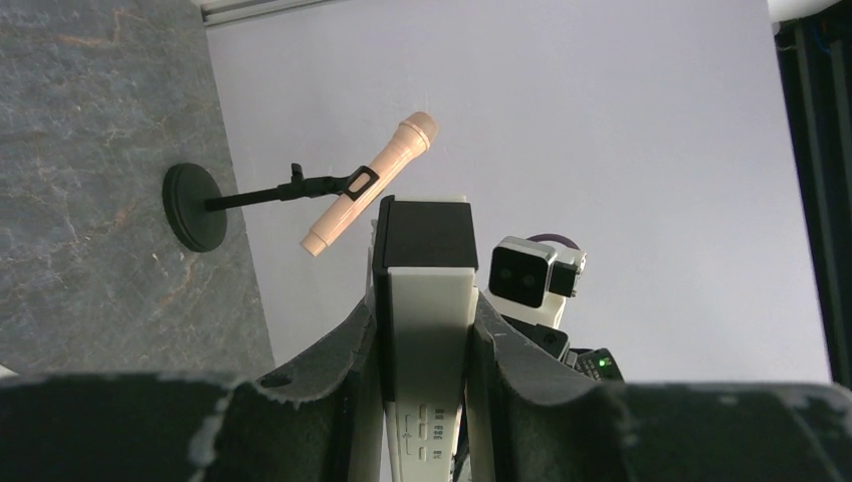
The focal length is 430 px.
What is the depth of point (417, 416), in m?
0.126
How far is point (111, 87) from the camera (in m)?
0.448
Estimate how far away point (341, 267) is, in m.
0.765
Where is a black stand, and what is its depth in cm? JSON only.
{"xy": [196, 205], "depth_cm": 53.7}
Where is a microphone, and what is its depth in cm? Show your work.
Position in the image: (415, 133)
Edges: (303, 247), (432, 118)
Size in pixels = sqrt((432 - 303)**2 + (247 - 118)**2) = 182 px
Physical size ~ 23.0 cm
Depth = focal length * physical size / size in pixels = 430 * 23.0 / 182 = 54.3 cm
